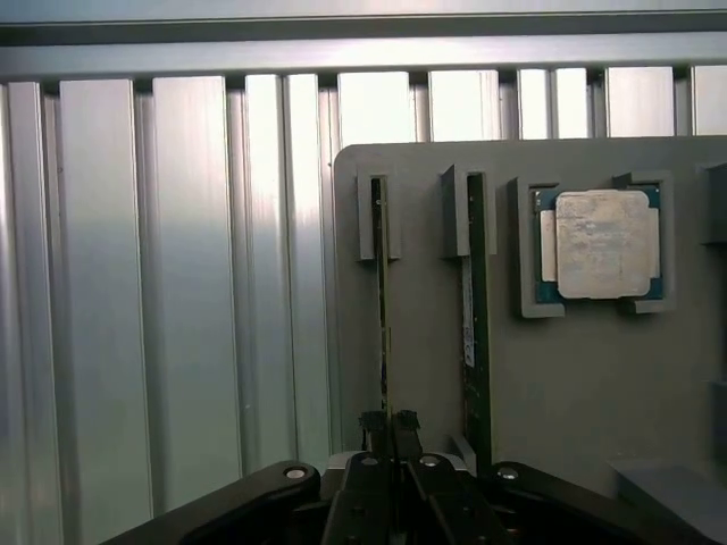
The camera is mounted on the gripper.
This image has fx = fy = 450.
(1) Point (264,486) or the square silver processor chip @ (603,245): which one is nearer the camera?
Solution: point (264,486)
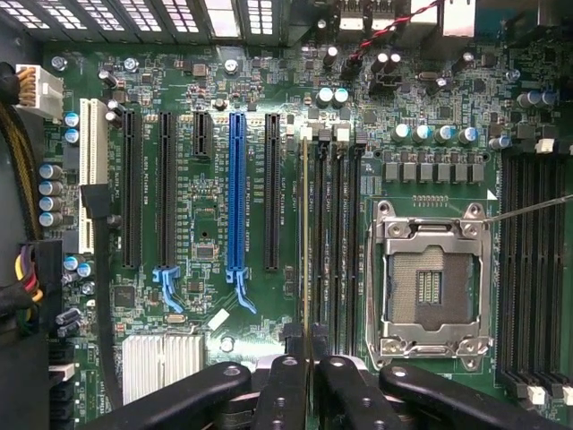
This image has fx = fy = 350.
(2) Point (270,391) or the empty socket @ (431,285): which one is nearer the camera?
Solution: point (270,391)
